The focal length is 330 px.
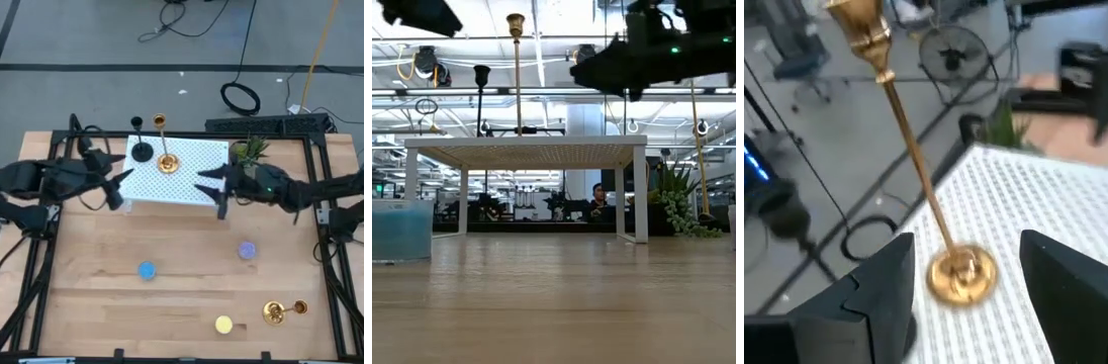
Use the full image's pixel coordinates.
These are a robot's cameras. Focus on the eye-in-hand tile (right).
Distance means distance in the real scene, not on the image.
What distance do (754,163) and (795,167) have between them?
1.203ft

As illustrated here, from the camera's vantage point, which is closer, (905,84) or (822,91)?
(905,84)

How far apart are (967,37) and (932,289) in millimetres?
2414

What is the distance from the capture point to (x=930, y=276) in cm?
30.8

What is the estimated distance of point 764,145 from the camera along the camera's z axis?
9.347ft

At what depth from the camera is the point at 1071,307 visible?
0.240 feet

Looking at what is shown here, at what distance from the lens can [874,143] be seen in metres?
2.59

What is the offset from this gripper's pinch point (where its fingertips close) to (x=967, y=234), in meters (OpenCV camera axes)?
(0.030, 0.033, 0.226)

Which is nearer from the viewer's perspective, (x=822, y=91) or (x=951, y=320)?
(x=951, y=320)

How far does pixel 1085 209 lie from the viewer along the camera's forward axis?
31.6 cm

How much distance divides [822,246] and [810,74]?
2.40 meters

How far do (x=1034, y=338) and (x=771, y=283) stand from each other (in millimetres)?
1811

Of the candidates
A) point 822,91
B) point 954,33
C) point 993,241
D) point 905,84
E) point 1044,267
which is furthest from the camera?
point 822,91

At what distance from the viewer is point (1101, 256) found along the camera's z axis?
10.83 inches

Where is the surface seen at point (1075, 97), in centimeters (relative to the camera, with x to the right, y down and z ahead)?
(15.2, -8.6, 32.9)

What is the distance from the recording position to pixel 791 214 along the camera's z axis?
0.600 feet

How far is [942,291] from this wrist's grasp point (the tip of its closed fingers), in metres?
0.20

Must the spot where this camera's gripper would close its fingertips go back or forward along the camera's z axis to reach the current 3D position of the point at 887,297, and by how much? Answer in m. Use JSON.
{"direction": "back", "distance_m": 0.039}

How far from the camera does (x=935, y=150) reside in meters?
2.29

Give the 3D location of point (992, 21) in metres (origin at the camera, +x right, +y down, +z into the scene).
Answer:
(0.809, -1.951, 3.964)

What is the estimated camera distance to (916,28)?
14.799 ft

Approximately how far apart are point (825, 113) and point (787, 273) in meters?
2.00

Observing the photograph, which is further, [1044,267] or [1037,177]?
[1037,177]

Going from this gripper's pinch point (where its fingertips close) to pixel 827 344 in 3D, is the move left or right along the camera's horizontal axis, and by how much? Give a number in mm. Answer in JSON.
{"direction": "left", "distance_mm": 26}

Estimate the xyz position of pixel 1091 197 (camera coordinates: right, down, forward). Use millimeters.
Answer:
(167, 16, 325)

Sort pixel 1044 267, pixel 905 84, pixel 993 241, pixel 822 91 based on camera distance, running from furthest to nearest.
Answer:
pixel 822 91 > pixel 905 84 > pixel 993 241 > pixel 1044 267

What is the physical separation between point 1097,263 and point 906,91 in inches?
127.70
